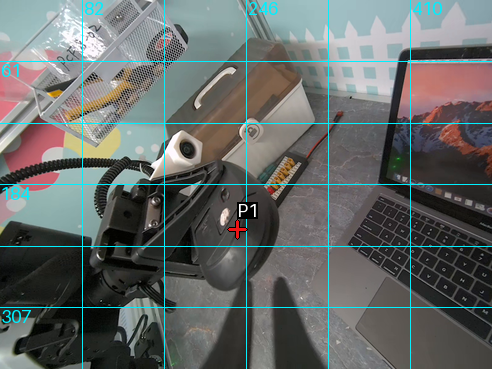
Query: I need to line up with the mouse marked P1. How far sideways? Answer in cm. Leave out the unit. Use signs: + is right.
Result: -1.4
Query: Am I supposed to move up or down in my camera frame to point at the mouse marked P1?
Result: up
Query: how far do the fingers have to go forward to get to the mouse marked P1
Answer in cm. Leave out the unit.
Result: 2.2
